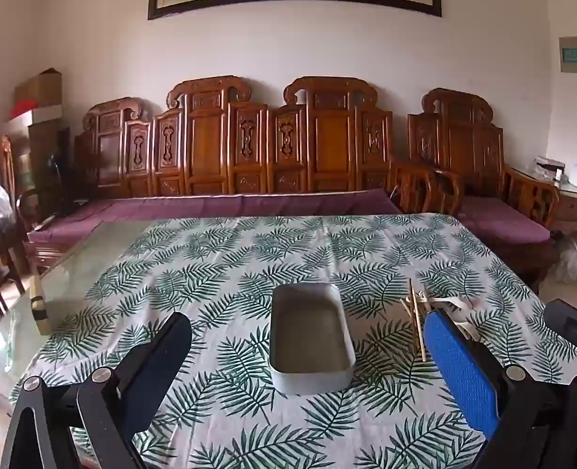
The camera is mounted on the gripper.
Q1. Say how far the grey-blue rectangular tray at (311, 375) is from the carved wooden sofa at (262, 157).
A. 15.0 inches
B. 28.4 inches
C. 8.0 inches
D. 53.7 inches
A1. D. 53.7 inches

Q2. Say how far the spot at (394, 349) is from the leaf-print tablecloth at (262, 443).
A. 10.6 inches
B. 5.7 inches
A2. A. 10.6 inches

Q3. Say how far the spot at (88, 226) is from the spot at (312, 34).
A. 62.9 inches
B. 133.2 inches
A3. A. 62.9 inches

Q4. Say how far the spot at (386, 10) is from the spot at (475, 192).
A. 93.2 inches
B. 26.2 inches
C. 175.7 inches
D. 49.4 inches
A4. D. 49.4 inches

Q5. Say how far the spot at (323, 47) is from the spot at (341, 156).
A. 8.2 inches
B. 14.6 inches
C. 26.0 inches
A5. C. 26.0 inches

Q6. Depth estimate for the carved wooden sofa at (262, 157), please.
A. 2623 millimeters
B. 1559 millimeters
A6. B. 1559 millimeters

